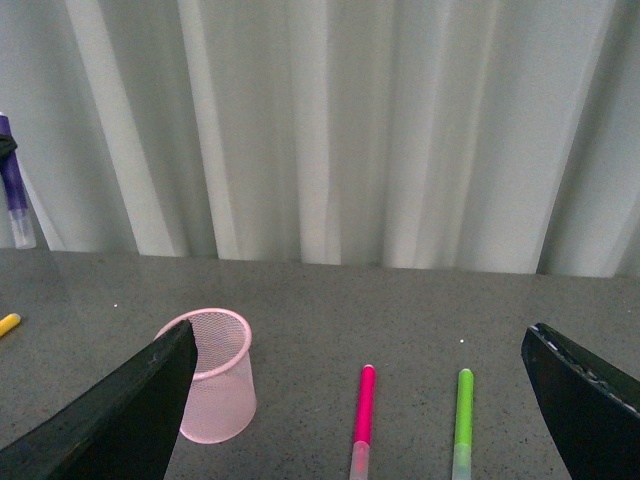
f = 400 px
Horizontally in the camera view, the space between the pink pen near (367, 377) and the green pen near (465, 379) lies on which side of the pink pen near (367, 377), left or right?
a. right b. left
a

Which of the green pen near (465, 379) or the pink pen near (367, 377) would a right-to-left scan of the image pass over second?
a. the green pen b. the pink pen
b

